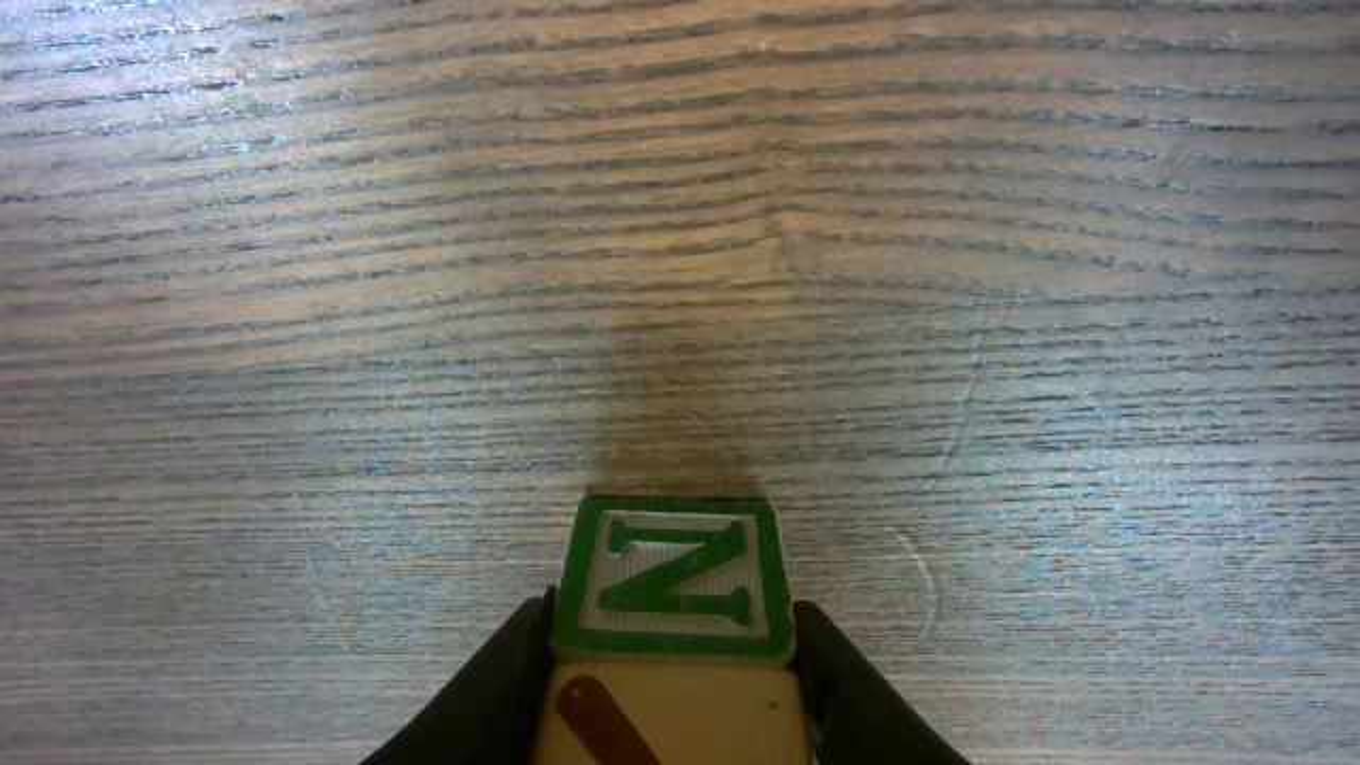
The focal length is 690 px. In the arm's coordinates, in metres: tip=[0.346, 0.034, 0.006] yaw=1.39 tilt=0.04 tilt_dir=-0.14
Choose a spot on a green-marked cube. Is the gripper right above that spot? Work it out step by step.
Green-marked cube: at (672, 596)
Where the gripper would land: (672, 549)
Gap right in the picture ≈ 0.000 m
Gap up in the picture ≈ 0.012 m, after correcting for the viewing angle (in raw pixels, the point is below the landing spot)
Picture right, in the arm's axes = (cos(yaw), sin(yaw)) = (cos(1.39), sin(1.39)) = (0.180, 0.984)
Picture up, in the arm's axes = (-sin(yaw), cos(yaw)) = (-0.984, 0.180)
Move = gap right · picture right + gap up · picture up = 0.000 · (0.180, 0.984) + 0.012 · (-0.984, 0.180) = (-0.012, 0.002) m
Target = tip + move = (0.346, 0.034) + (-0.012, 0.002) = (0.334, 0.036) m
Distance to move = √((-0.012)² + 0.002²) = 0.012 m
Lined up (within 0.02 m)? 0.012 < 0.02, so yes
